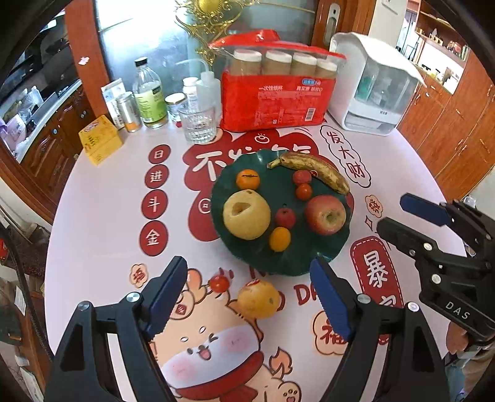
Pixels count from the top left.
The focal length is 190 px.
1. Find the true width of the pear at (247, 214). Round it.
0.07 metres
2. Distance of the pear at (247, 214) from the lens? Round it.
0.25 metres
